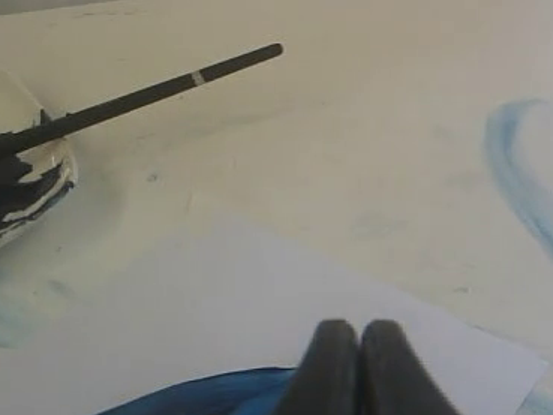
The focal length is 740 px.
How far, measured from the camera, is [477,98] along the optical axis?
1.587 feet

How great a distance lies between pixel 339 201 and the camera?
41.8cm

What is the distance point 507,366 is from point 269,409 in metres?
0.102

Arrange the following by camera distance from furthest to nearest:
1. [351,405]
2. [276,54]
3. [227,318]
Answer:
[276,54]
[227,318]
[351,405]

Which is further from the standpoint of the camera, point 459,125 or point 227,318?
point 459,125

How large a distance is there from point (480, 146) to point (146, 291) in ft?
0.697

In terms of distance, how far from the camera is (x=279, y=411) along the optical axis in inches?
3.61

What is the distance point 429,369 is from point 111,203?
0.225 metres

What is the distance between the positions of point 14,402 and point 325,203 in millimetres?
184

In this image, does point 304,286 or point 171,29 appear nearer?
point 304,286

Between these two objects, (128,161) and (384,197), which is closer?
(384,197)

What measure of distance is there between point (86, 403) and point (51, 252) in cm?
11.6

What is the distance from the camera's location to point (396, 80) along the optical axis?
1.707 feet

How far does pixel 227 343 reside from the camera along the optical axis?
1.138 feet

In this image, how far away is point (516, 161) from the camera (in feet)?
1.384

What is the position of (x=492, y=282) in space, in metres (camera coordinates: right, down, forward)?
(0.104, 0.036, 0.349)

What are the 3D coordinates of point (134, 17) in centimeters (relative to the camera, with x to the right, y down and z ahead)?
(-12.9, -17.4, 68.4)

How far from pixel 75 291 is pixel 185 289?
58 mm

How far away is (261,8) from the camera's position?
2.170ft

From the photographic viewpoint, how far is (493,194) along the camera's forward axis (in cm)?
40.2

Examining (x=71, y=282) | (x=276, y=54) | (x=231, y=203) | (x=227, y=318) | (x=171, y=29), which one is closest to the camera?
(x=227, y=318)

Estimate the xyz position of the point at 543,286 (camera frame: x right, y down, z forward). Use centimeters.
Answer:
(12.6, 3.8, 34.1)

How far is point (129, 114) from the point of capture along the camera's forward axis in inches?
21.15
